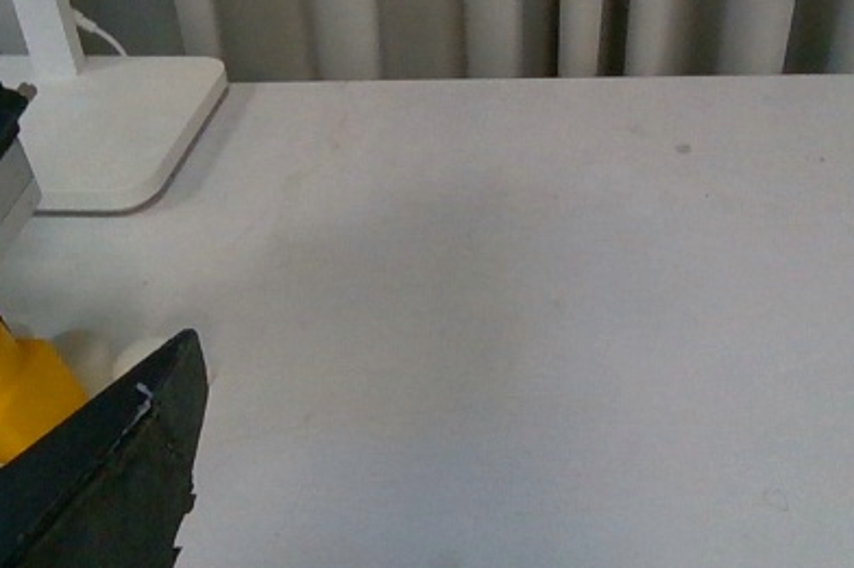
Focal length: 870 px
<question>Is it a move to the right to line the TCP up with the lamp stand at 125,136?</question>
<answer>No</answer>
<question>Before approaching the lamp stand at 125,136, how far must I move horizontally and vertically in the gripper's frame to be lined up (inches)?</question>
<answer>Left 7.8 in and down 6.1 in.</answer>
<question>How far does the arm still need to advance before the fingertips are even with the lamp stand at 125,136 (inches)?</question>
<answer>Approx. 13.2 in.</answer>
